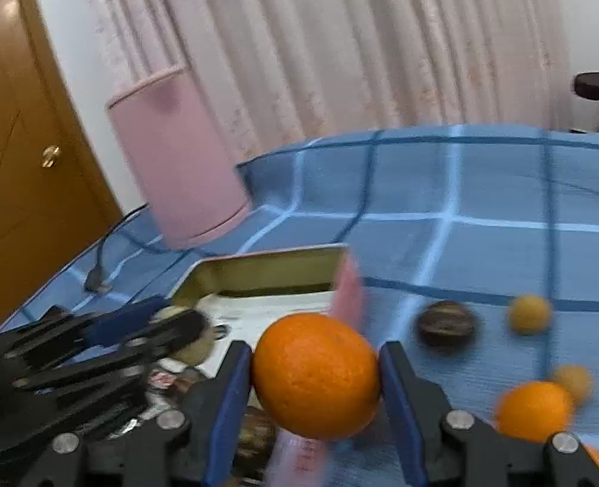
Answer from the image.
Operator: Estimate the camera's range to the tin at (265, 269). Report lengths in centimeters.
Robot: 30.0 centimetres
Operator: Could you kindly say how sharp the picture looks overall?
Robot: Somewhat blurry and soft
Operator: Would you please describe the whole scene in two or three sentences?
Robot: A gripper with black and blue fingers holds an orange fruit in front of an open pink box with items inside. Around it, a blue checked cloth holds a pink cylinder and several round items in orange, tan and dark brown. Behind are pale pinkish curtains, a light wall and a brown door.
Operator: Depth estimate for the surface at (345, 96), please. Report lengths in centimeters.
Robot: 123.6 centimetres
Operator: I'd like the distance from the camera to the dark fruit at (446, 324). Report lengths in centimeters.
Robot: 20.4 centimetres
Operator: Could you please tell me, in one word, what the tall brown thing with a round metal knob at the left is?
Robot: Door
